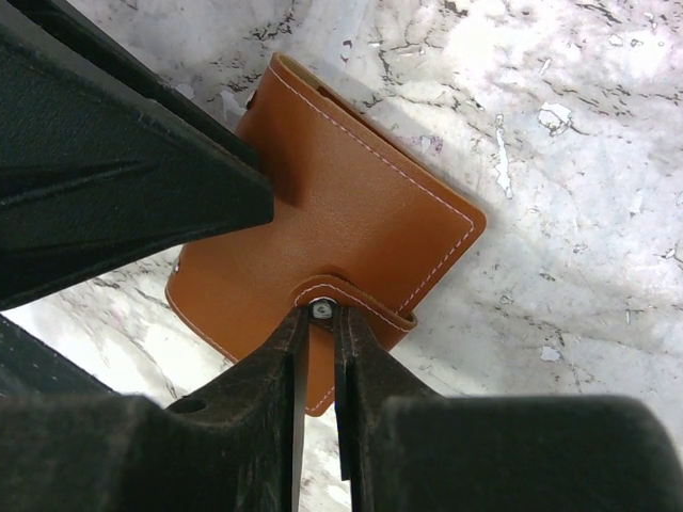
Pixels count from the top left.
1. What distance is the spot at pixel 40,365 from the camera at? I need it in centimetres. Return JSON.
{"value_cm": 26.9}
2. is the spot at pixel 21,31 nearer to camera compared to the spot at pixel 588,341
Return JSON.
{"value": true}
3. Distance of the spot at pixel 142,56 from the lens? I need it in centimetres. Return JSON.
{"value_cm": 16.1}
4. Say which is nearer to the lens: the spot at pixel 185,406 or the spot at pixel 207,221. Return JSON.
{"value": "spot at pixel 185,406"}
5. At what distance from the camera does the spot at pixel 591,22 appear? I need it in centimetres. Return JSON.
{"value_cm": 11.1}
